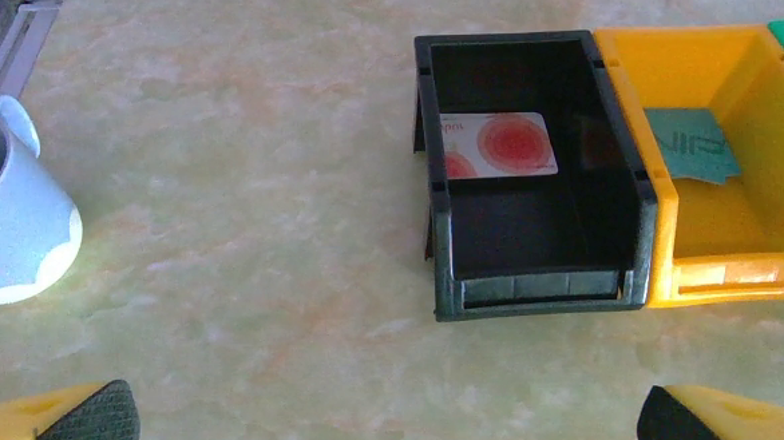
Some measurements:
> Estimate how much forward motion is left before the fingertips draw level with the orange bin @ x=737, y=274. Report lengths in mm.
Approx. 176 mm
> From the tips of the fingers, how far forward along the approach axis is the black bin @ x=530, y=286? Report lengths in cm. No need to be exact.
Approx. 17 cm
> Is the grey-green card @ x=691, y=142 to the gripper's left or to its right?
Right
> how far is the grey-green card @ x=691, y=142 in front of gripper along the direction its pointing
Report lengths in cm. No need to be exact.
Approx. 29 cm
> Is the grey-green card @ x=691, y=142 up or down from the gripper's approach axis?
Down
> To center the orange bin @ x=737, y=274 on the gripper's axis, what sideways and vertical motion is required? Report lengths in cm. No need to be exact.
Right by 20 cm, then down by 10 cm
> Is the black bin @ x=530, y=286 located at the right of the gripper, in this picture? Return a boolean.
True
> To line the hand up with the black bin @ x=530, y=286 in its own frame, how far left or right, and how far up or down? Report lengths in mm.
Right by 78 mm, then down by 106 mm
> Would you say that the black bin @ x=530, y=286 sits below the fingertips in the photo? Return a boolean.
False
